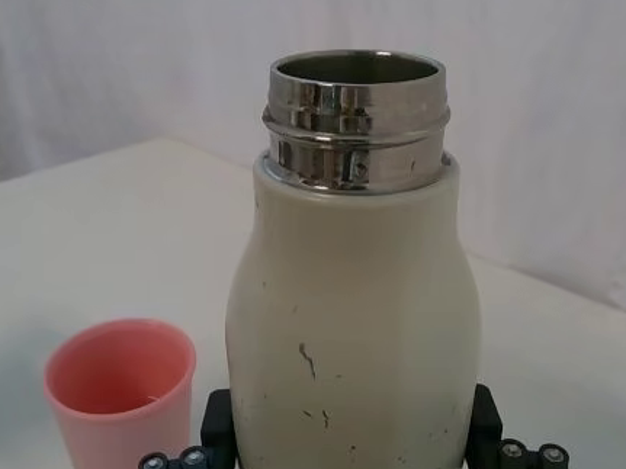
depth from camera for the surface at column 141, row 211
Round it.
Approx. 0.60 m
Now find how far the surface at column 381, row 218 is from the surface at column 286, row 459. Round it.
Approx. 0.07 m
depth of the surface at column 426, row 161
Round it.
Approx. 0.12 m
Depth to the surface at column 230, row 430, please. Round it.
Approx. 0.16 m
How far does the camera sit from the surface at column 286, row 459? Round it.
Approx. 0.14 m
